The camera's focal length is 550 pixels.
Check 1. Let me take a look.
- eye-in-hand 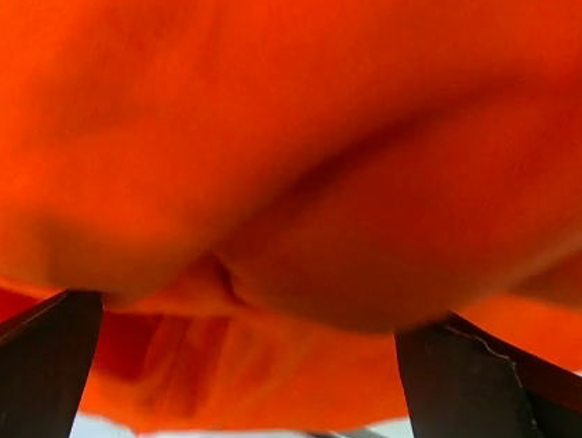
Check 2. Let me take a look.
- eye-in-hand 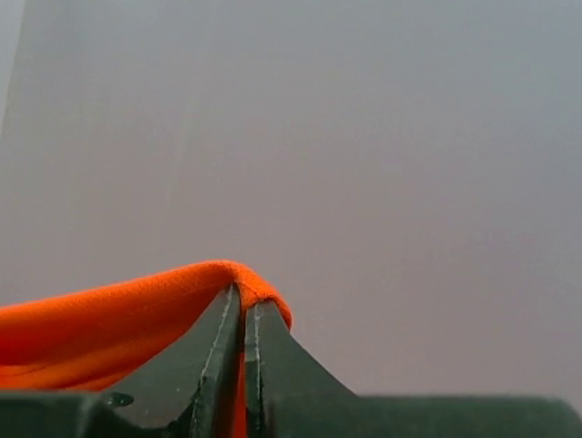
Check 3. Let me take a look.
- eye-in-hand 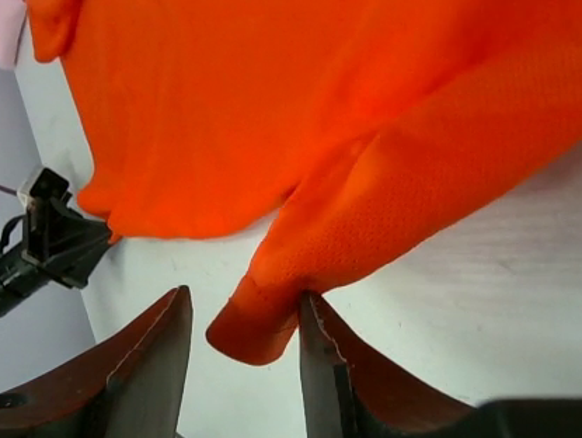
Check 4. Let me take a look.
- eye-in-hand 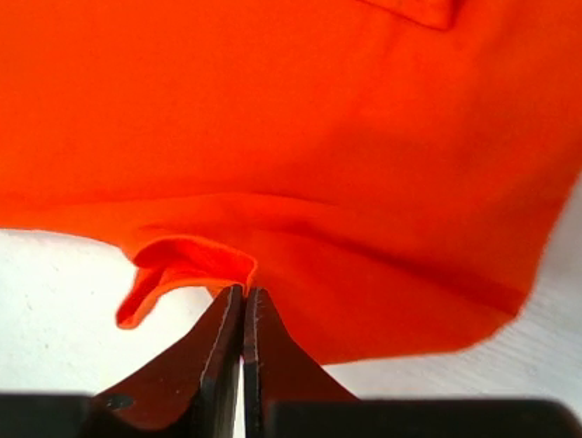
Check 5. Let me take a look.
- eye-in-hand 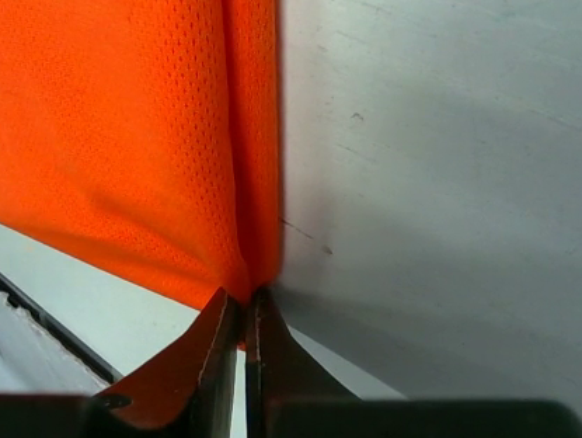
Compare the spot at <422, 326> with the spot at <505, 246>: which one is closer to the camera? The nearer one is the spot at <505, 246>.
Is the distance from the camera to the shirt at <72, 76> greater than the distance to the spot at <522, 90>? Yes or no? yes
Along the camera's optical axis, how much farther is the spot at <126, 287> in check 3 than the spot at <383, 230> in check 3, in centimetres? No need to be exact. 48 cm more distance.
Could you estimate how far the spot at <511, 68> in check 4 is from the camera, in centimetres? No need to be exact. I'd estimate 23 cm.
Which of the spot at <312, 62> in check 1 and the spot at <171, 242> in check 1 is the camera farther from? The spot at <171, 242> in check 1 sits farther back.
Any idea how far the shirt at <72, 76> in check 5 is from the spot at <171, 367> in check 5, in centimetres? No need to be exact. Somewhere around 7 cm.
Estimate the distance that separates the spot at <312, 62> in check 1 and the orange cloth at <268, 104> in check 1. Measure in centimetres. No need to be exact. Close to 1 cm.
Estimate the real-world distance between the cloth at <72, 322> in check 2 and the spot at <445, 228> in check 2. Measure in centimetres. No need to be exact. 69 cm or so.
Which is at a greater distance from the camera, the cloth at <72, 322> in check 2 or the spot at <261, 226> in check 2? The spot at <261, 226> in check 2 is farther.
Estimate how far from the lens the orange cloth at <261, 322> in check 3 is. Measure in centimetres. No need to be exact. 15 cm.
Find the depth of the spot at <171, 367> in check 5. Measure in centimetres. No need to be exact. It's roughly 9 cm from the lens.
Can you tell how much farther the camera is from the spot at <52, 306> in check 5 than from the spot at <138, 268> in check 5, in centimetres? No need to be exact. The spot at <52, 306> in check 5 is farther by 12 cm.
